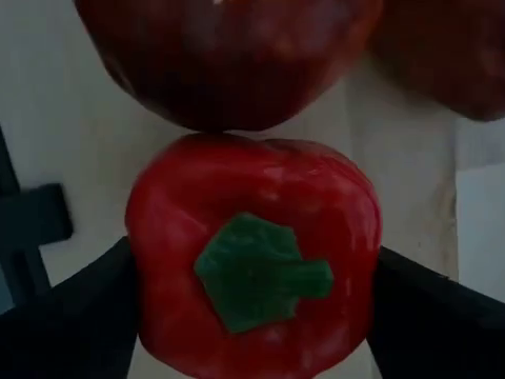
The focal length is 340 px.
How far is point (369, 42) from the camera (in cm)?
13.9
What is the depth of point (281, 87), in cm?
8.1
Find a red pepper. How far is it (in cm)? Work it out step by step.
Pixel: (254, 256)
Opposite edges: (136, 256), (376, 256)
Span in pixels = 376 - 136 = 240 px
True span ≈ 5.8 cm
Distance from the camera = focal length * true span / span in pixels = 340 * 5.8 / 240 = 8.2 cm
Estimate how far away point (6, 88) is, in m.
0.144
